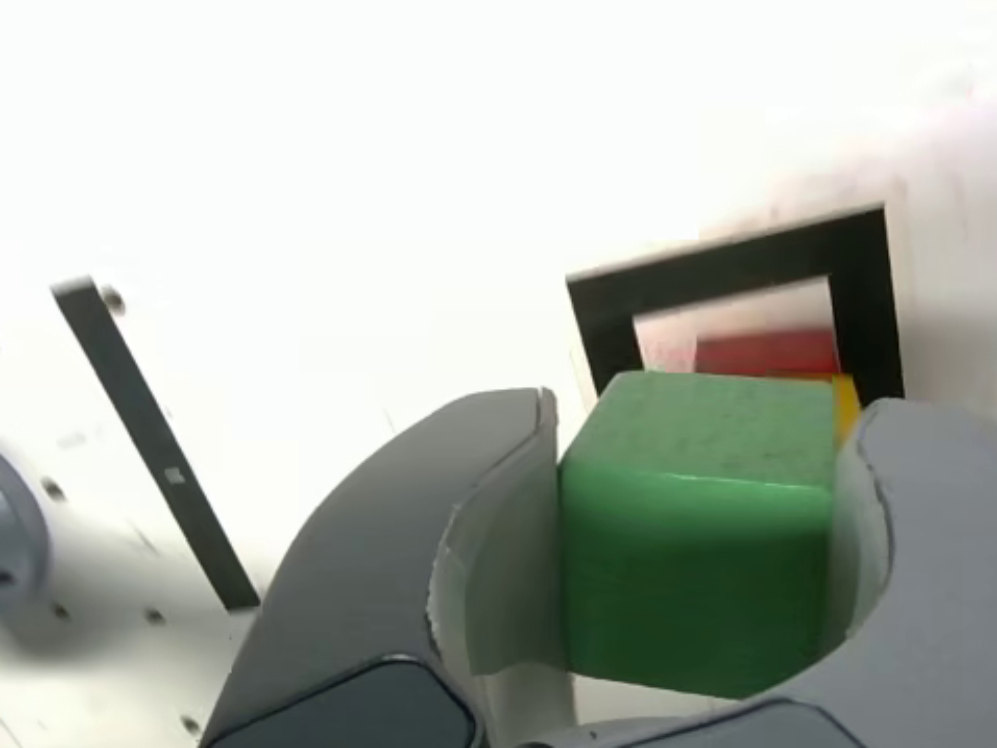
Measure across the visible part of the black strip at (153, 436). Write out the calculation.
True size ~ 14.8 cm
Edges: (70, 284), (247, 607)
Size in the image = sqrt((247 - 70)**2 + (607 - 284)**2) = 368 px
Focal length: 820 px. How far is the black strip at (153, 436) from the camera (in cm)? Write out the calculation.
Distance from the camera = focal length * true size / size in the image = 820 * 14.8 / 368 = 33.0 cm
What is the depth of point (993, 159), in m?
0.224
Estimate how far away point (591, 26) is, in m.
0.228
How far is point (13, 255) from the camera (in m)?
0.297
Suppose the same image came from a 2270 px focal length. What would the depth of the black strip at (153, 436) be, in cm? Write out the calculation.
Distance from the camera = focal length * true size / size in the image = 2270 * 14.8 / 368 = 91.3 cm
